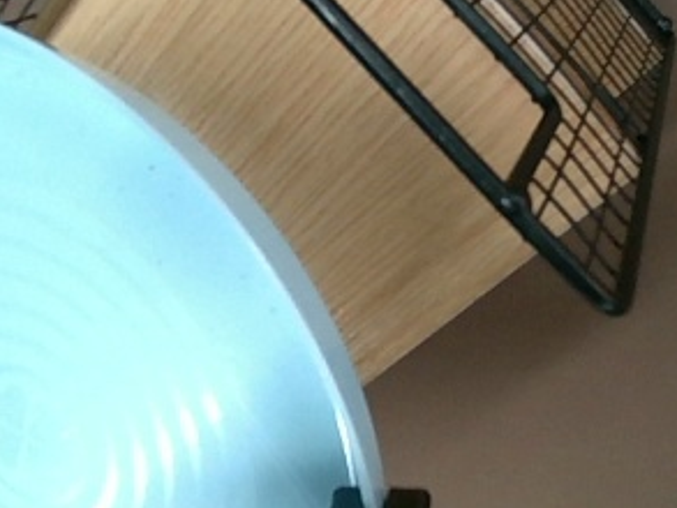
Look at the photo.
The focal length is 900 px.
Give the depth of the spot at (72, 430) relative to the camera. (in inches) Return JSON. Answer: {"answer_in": 7.6}
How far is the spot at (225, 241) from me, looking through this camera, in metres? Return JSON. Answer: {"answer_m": 0.151}
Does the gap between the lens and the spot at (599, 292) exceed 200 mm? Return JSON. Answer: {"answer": false}
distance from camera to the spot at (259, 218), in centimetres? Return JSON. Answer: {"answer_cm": 14.8}
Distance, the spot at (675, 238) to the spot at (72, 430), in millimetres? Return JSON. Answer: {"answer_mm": 292}
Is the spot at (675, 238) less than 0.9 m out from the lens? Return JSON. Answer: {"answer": true}
